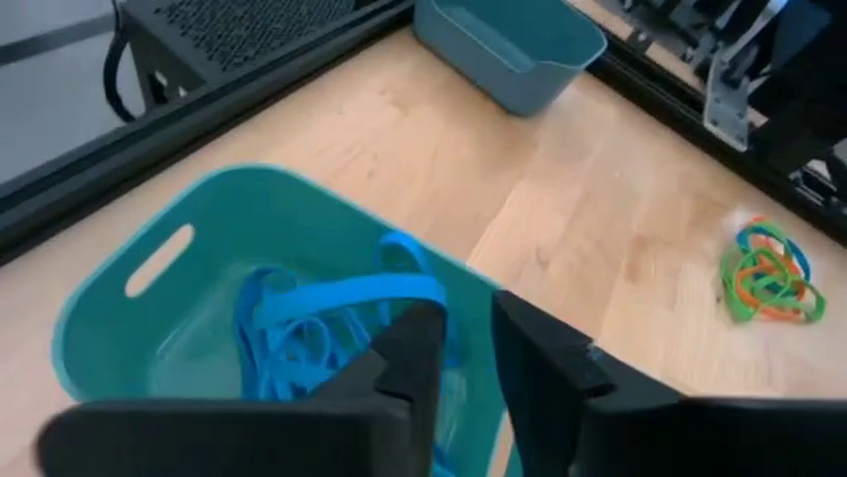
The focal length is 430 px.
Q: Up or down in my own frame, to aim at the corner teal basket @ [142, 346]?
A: Down
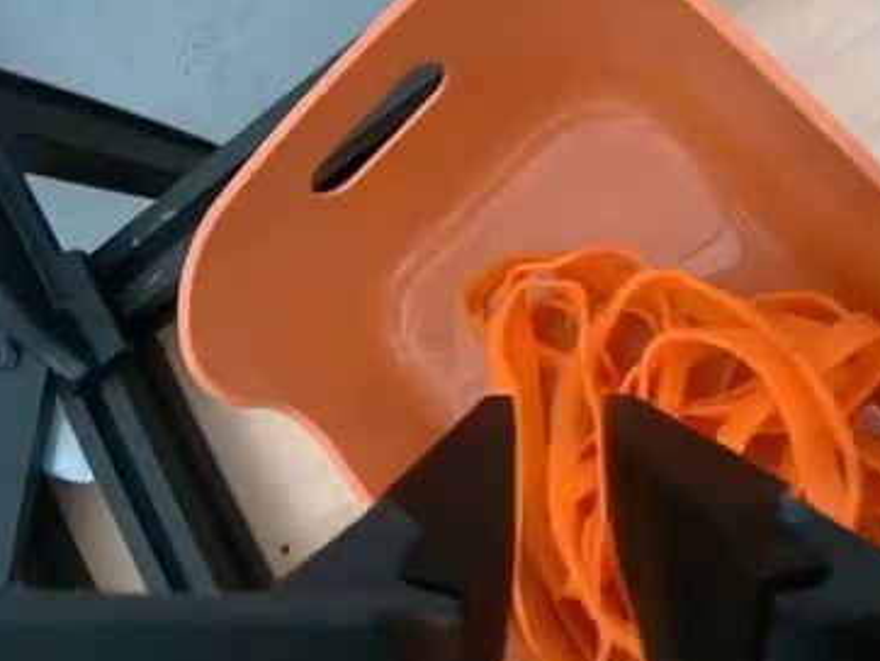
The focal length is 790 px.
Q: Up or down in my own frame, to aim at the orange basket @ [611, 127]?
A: Up
